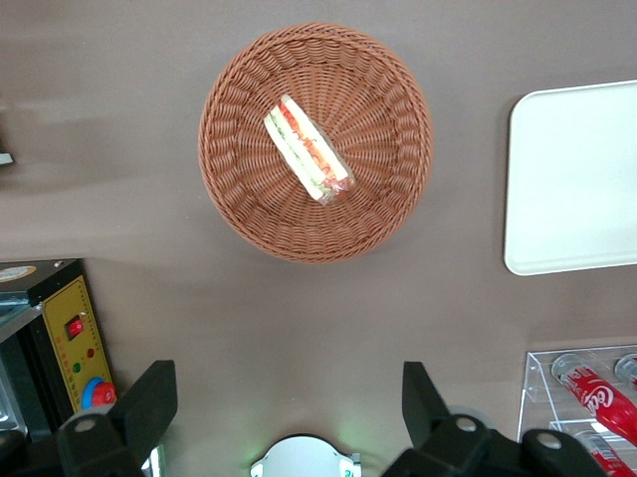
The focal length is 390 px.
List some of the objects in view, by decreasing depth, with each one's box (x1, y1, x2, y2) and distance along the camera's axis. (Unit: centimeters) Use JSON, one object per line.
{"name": "clear plastic container", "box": [518, 345, 637, 471], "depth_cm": 67.7}
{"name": "white tray", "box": [505, 80, 637, 275], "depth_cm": 55.5}
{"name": "red soda bottle", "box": [551, 354, 637, 446], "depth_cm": 55.1}
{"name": "brown wicker basket", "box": [199, 23, 433, 263], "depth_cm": 50.7}
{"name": "black and yellow machine", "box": [0, 258, 115, 441], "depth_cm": 49.8}
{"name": "wrapped sandwich", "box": [264, 95, 355, 205], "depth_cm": 43.8}

